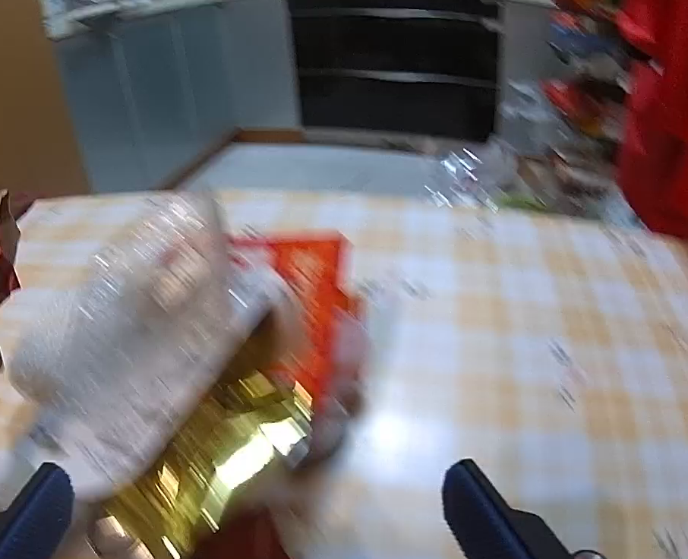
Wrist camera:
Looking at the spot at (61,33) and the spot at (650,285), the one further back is the spot at (61,33).
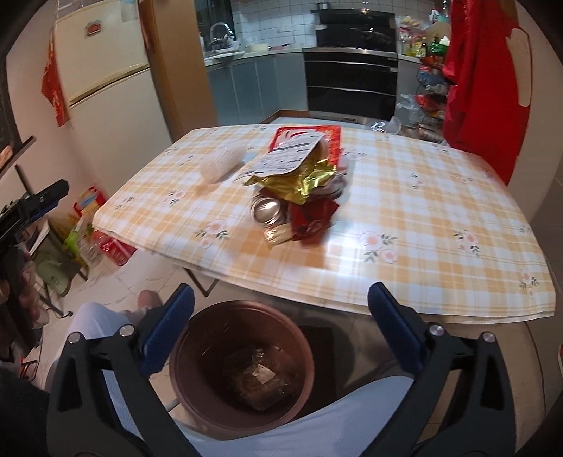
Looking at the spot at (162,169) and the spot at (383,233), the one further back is the spot at (162,169).
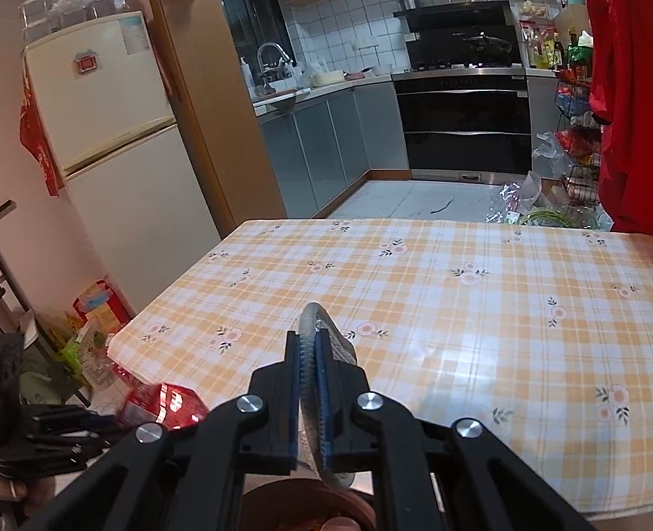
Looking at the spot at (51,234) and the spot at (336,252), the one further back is the spot at (51,234).
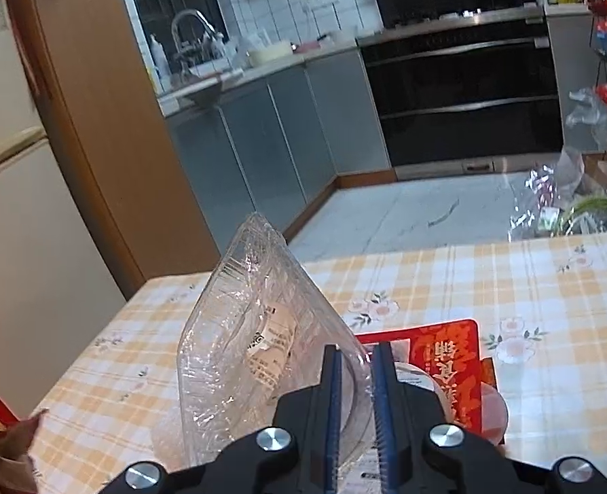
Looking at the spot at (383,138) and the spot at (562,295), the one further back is the spot at (383,138).
